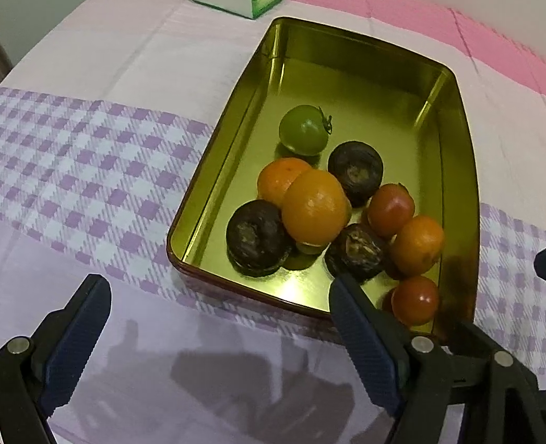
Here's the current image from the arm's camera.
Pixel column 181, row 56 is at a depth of 281 mm.
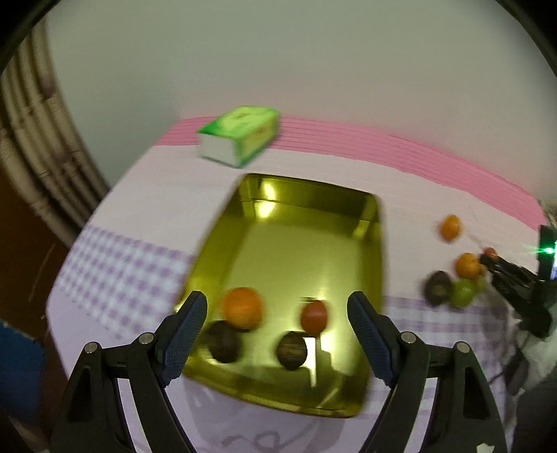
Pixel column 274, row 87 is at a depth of 412 mm.
